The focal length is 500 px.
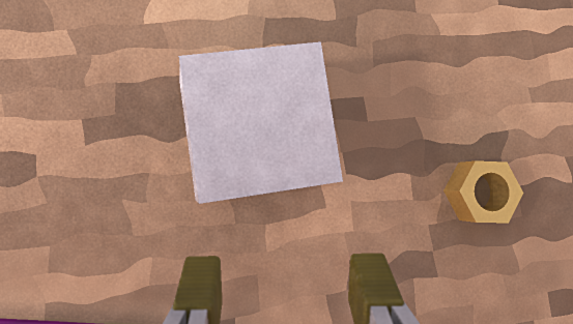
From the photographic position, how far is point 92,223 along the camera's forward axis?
195mm

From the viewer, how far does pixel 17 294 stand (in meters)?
0.19

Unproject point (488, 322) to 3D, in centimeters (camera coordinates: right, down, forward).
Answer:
(8.8, 7.0, 22.6)

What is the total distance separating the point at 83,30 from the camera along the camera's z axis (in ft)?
0.65

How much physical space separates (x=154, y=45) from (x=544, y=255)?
0.20 m

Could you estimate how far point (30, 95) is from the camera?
7.58 inches

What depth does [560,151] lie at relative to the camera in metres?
0.24

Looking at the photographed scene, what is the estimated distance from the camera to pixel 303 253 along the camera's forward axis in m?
0.21

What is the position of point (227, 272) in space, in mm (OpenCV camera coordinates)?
(-24, 44, 205)

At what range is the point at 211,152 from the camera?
0.16 metres

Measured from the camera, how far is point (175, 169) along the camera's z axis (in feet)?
0.66

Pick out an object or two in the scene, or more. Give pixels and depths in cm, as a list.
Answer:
- cube (258, 121): 16.2 cm
- nut (498, 186): 22.3 cm

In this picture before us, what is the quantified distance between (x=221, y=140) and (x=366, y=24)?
0.10 meters
